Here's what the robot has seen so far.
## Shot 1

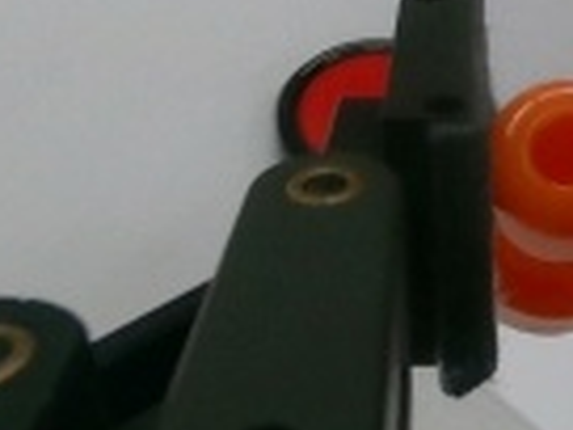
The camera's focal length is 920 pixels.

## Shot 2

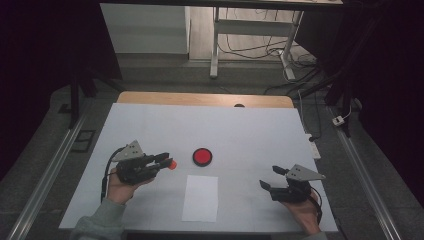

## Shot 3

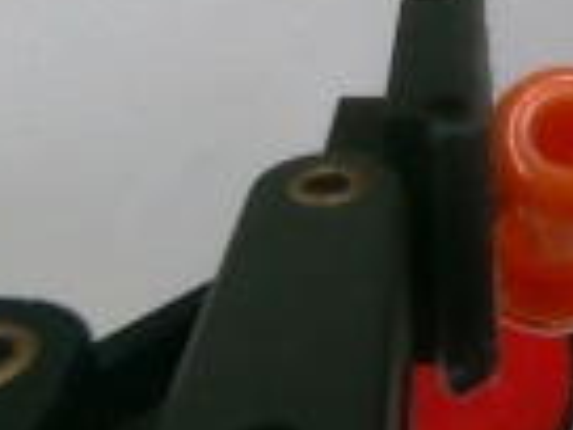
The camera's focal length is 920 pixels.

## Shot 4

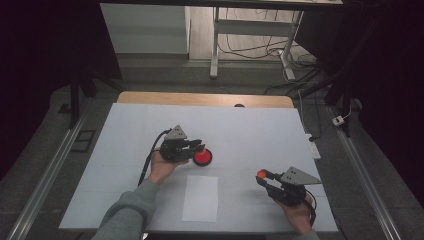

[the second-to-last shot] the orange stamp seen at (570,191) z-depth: 9.2 centimetres
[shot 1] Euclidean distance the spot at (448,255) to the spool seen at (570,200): 2.4 centimetres
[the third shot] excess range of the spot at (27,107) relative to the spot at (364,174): 15.4 centimetres
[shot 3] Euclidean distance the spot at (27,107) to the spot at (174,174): 4.0 centimetres
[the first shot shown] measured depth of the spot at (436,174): 8.1 centimetres
